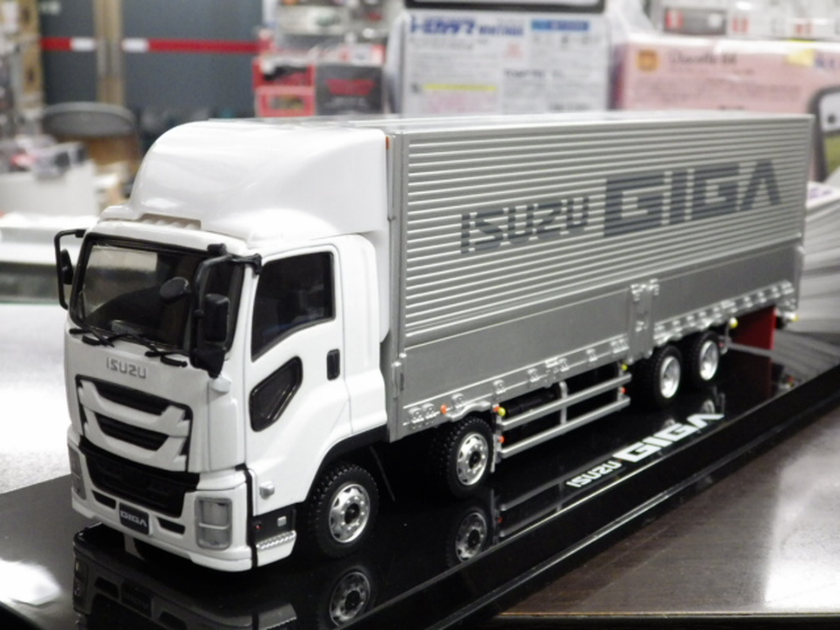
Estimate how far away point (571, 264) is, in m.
0.33
